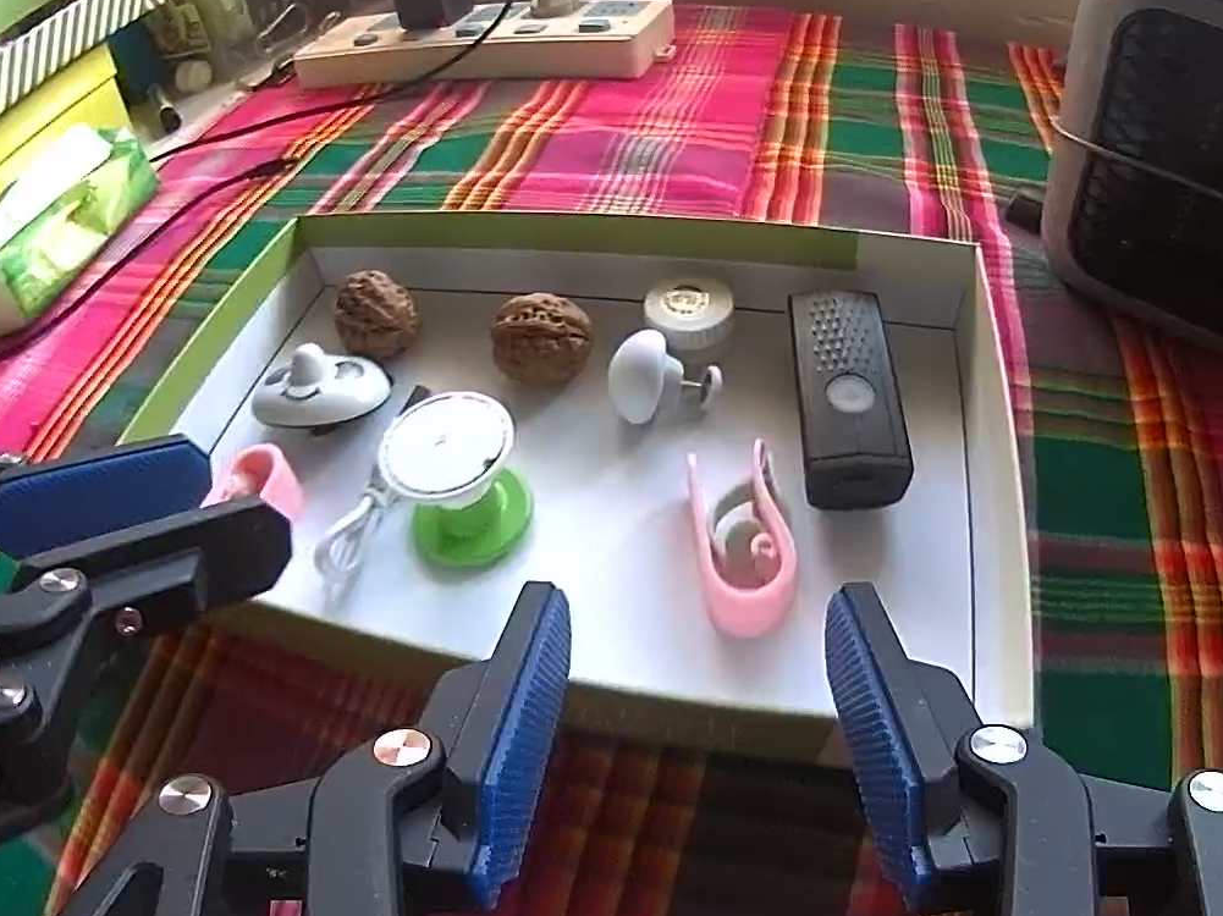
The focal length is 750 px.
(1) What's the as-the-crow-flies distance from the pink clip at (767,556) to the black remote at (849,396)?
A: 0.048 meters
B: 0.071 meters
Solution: A
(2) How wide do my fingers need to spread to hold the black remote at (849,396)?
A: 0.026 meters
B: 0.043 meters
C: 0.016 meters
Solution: A
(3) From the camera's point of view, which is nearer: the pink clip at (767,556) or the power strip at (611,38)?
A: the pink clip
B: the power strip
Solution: A
